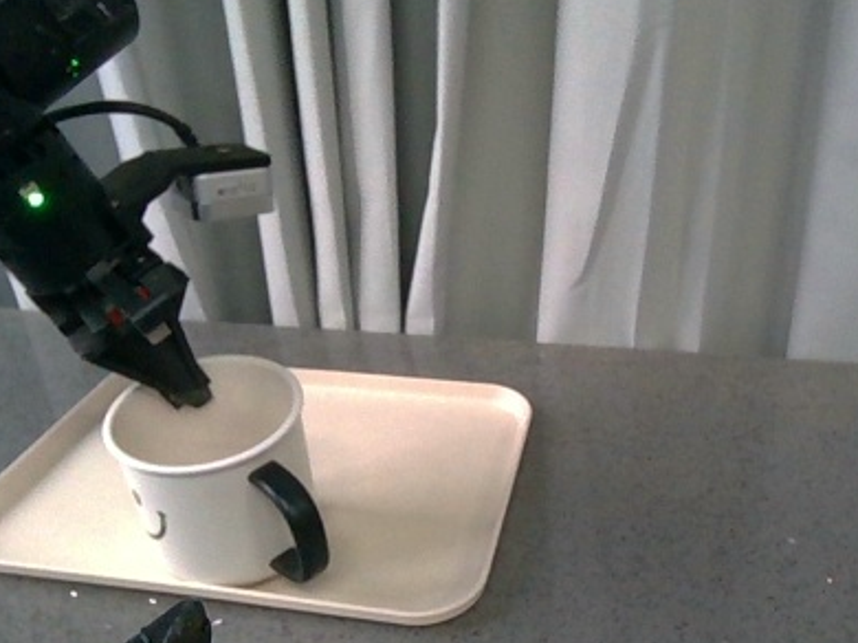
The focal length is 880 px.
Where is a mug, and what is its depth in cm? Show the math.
Location: (216, 472)
Opposite edges: (131, 490), (309, 460)
Apparent span = √((309 − 131)² + (490 − 460)²) = 181 px
Real span ≈ 8.4 cm
Depth = focal length × real span ÷ apparent span = 880 × 8.4 ÷ 181 = 40.8 cm
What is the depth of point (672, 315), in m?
0.670
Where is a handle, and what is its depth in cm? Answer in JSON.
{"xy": [304, 560], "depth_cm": 42.8}
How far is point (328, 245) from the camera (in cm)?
67.1
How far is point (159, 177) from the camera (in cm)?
38.0
